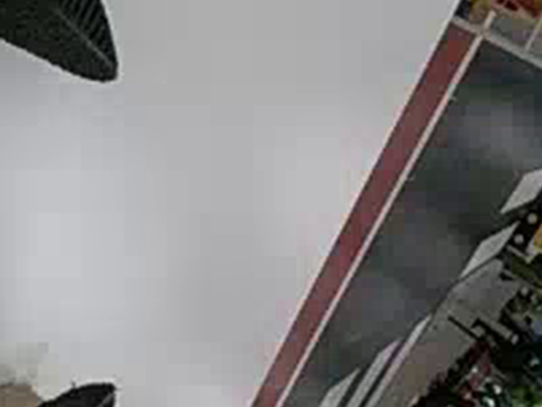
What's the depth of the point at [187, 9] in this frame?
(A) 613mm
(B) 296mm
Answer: (B)
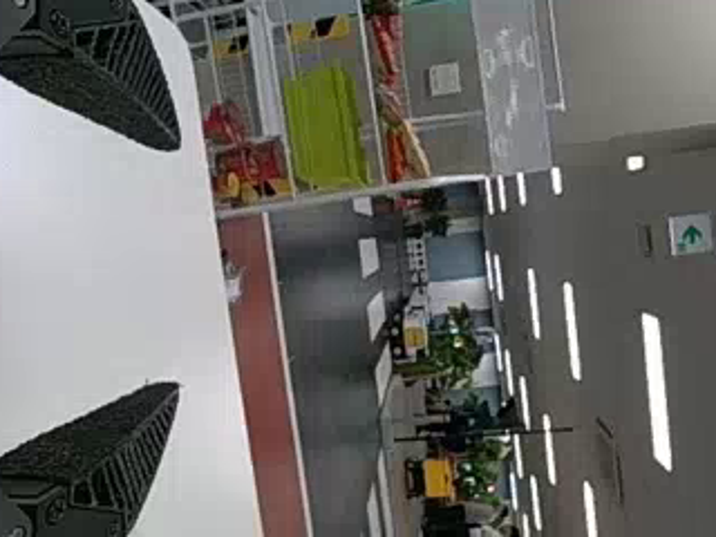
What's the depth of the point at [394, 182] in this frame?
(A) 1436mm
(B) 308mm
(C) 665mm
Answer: (A)
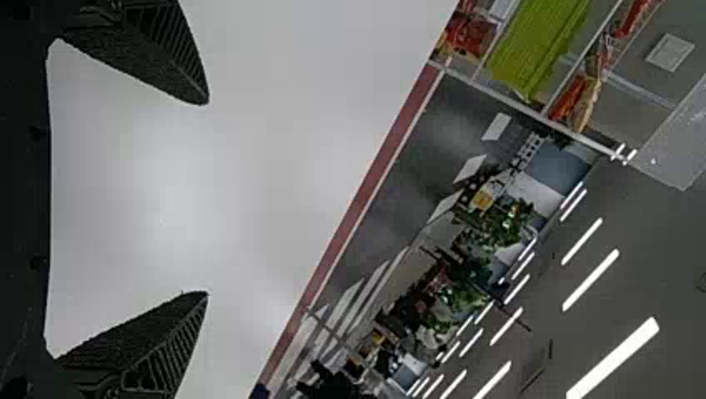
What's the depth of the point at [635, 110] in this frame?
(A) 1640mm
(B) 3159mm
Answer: (A)
